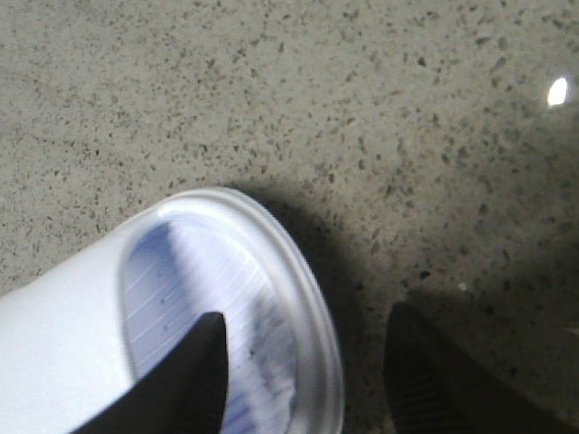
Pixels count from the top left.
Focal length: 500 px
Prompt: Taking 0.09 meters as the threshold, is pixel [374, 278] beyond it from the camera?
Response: yes

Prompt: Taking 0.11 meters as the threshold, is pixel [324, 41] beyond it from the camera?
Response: yes

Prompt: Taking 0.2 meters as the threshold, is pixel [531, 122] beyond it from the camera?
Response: no

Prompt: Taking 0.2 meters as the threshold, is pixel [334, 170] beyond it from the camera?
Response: no

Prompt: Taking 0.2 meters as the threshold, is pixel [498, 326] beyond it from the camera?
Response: no

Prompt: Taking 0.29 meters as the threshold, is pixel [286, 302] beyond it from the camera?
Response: no

